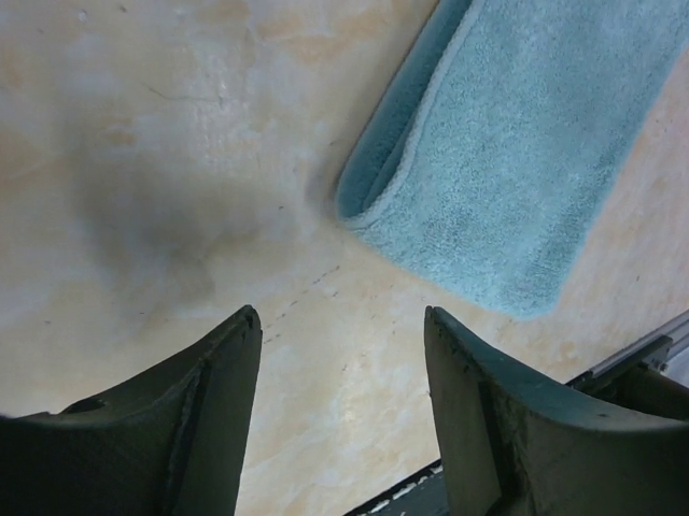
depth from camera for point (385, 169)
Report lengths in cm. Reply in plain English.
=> From where the picture was taken, point (385, 169) is about 16.5 cm away.
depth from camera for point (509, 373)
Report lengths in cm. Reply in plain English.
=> From where the picture was taken, point (509, 373) is about 9.1 cm away.
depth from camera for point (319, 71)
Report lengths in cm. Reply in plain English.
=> From where the picture was taken, point (319, 71) is about 15.1 cm away.
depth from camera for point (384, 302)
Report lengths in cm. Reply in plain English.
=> From where the picture was taken, point (384, 302) is about 21.5 cm away.
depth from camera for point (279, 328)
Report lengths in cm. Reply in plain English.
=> From where the picture was taken, point (279, 328) is about 18.3 cm away.
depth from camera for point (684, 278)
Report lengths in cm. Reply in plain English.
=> From where the picture was taken, point (684, 278) is about 51.3 cm away.
